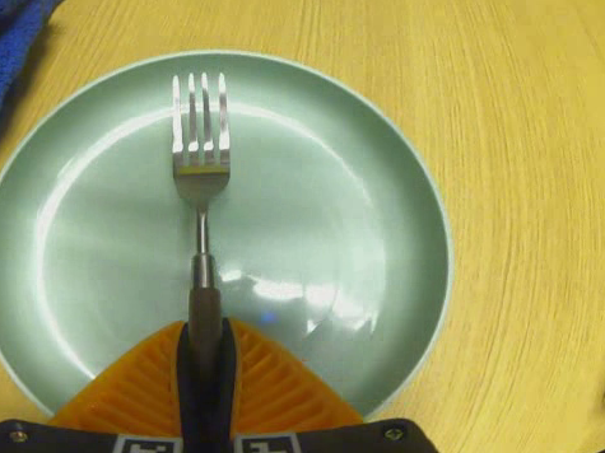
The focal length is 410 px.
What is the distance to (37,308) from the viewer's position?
150mm

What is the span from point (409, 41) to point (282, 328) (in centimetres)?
21.2

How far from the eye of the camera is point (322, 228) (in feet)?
0.613

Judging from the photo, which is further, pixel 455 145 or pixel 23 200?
pixel 455 145

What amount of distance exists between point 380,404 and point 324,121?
14.6 centimetres

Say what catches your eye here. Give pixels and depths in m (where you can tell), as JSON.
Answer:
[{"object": "plate", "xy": [99, 250], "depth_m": 0.165}, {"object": "fork", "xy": [200, 149]}]

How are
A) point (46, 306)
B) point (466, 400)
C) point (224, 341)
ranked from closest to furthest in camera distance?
point (224, 341) < point (46, 306) < point (466, 400)

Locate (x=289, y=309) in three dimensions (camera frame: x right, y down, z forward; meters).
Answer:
(-0.004, 0.042, 0.176)

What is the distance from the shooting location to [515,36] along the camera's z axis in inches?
10.02

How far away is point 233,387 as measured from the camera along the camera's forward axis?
10.4cm

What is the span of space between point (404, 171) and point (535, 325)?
0.427 ft

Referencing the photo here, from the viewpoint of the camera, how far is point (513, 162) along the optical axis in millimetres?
221

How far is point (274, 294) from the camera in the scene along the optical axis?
0.176m

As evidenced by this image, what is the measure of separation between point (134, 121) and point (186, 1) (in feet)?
0.379

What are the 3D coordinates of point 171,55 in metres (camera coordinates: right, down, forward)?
(-0.058, -0.089, 0.165)

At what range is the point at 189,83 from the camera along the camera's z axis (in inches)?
6.86

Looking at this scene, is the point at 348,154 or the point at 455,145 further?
the point at 455,145

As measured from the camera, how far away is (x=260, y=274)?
0.178 m
